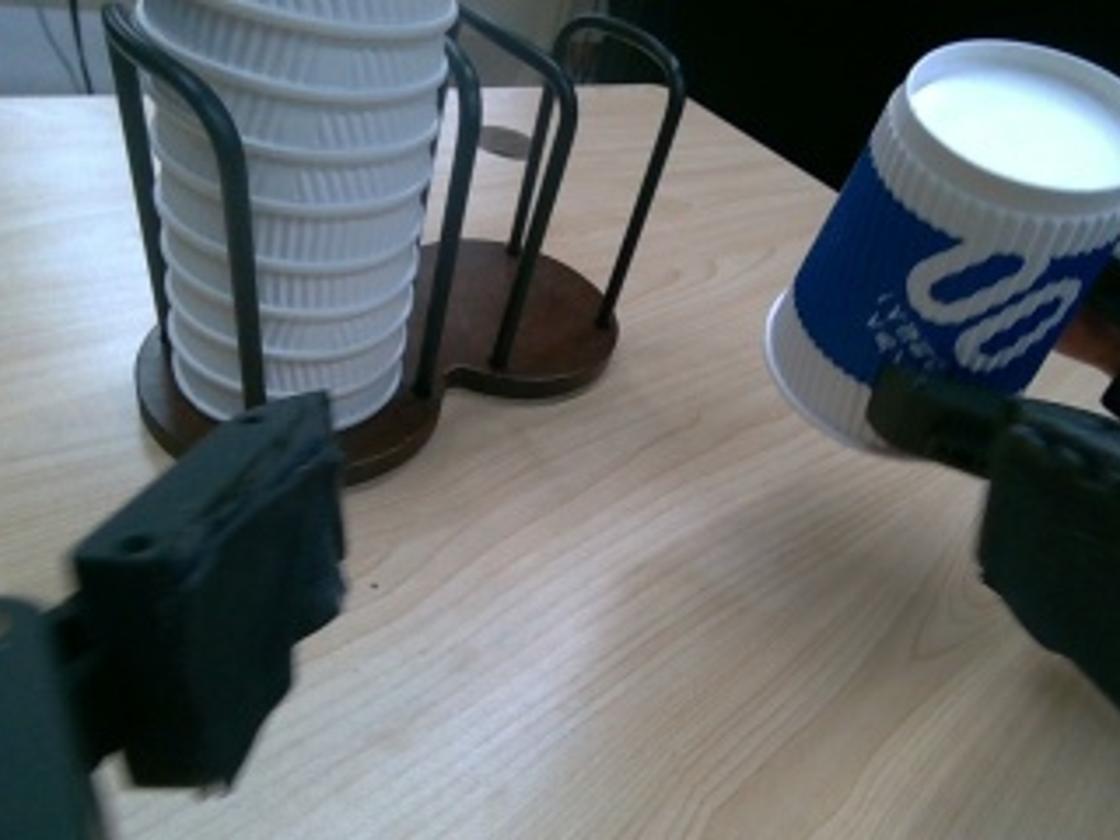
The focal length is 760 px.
<question>Report the depth value at the cup at pixel [964, 246]. Answer in cm.</question>
<answer>17.3cm.</answer>
<question>Could you tell me the width of the cup at pixel [964, 246] in cm?</question>
<answer>6.2cm.</answer>
